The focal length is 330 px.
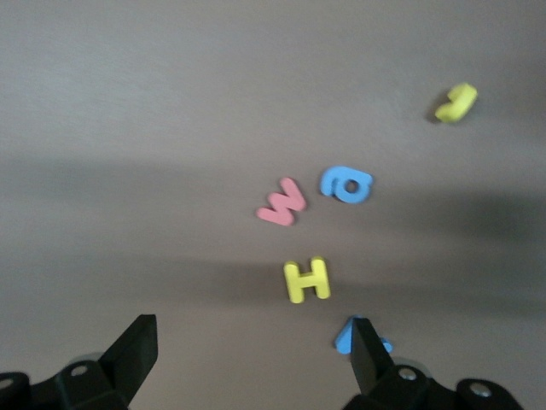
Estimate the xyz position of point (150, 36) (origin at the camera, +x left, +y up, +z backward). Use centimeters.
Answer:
(8.5, 11.7, -22.3)

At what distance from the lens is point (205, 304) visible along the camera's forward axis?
260 millimetres

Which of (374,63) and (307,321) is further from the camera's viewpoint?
(307,321)

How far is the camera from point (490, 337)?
0.850 ft

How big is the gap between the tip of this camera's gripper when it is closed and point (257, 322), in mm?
101

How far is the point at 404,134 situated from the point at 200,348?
228 mm

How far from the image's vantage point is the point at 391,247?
9.73 inches

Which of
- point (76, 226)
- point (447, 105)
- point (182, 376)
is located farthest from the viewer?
point (182, 376)

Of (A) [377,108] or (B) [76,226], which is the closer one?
(A) [377,108]

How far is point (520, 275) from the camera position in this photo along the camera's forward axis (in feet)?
0.81

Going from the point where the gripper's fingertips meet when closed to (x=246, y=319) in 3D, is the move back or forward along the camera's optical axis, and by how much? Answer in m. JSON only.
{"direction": "forward", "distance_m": 0.097}

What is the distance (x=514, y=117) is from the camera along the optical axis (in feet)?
0.75

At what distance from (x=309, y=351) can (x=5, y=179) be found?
0.878 ft

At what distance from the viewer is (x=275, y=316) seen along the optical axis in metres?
0.26

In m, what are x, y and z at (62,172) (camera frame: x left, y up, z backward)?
(0.158, 0.027, -0.243)

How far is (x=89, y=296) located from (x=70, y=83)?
161 mm

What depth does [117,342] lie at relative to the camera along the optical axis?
12.2cm

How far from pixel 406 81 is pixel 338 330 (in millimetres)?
191

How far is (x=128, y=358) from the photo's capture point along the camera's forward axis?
12.2 centimetres

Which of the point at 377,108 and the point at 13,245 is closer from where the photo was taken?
the point at 377,108

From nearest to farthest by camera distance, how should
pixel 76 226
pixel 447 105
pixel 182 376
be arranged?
pixel 447 105, pixel 76 226, pixel 182 376

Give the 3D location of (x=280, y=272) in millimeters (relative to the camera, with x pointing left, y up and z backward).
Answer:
(-3, -49, -253)

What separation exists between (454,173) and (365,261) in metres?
0.09

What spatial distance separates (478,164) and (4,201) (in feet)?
1.15

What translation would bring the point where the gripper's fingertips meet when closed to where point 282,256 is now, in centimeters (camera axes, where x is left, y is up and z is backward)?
(-1.6, 2.6, -8.6)

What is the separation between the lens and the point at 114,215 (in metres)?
0.25

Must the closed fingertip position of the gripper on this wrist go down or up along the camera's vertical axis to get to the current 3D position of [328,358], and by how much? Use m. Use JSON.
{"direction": "down", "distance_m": 0.059}
